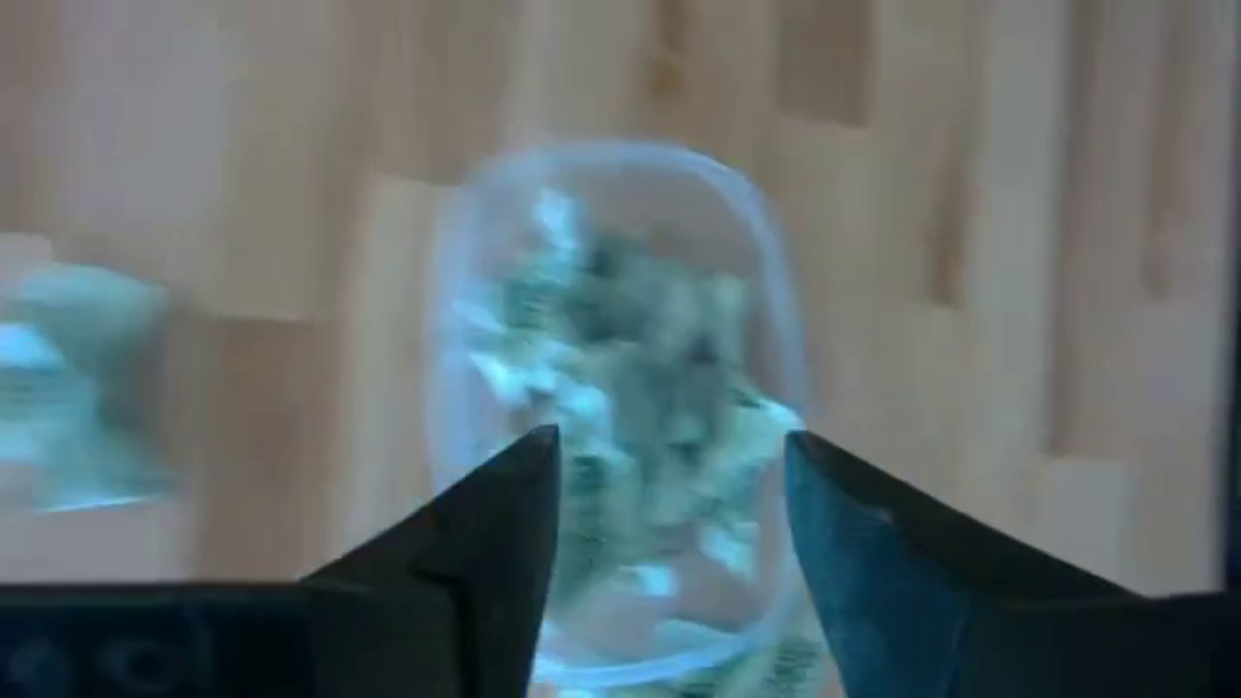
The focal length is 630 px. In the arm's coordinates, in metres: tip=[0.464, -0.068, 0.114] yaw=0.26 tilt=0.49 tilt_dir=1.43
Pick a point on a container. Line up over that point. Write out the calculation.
Container: at (611, 388)
Where the gripper would land: (595, 442)
Error right in the picture ≈ 0.006 m
Error up in the picture ≈ 0.018 m
Picture right, in the arm's axes = (cos(yaw), sin(yaw)) = (cos(0.26), sin(0.26)) = (0.966, 0.257)
Picture up, in the arm's axes = (-sin(yaw), cos(yaw)) = (-0.257, 0.966)
Move = error right × picture right + error up × picture up = 0.006 × (0.966, 0.257) + 0.018 × (-0.257, 0.966) = (0.001, 0.019) m
Goal = tip + move = (0.464, -0.068) + (0.001, 0.019) = (0.465, -0.049) m
Distance to move = √(0.001² + 0.019²) = 0.019 m
Lined up before moving (within 0.02 m)? 0.019 < 0.02, so yes
